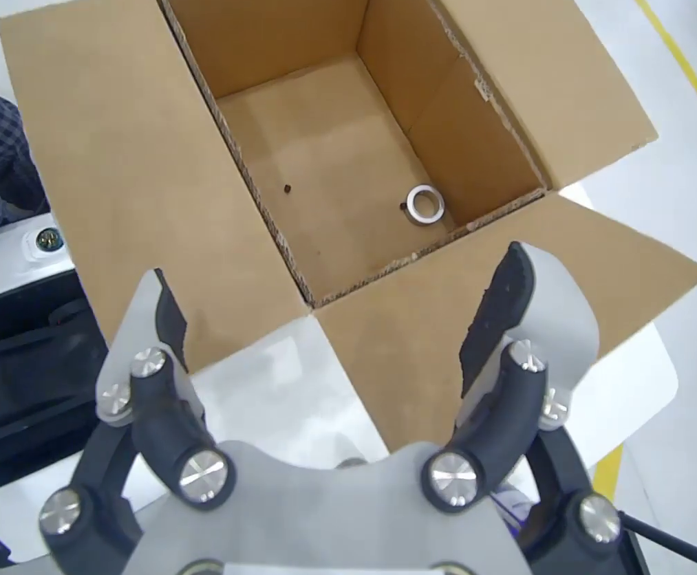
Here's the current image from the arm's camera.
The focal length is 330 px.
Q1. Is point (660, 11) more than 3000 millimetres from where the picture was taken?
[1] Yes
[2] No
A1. 2

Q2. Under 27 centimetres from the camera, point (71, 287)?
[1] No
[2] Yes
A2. 1

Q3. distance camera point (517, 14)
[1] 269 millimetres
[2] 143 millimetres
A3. 1

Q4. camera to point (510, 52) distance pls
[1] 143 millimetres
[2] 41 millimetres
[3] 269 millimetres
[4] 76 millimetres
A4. 3

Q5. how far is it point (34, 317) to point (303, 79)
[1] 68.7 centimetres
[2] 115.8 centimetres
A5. 1

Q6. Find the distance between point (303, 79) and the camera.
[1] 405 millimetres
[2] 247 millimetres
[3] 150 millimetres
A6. 1

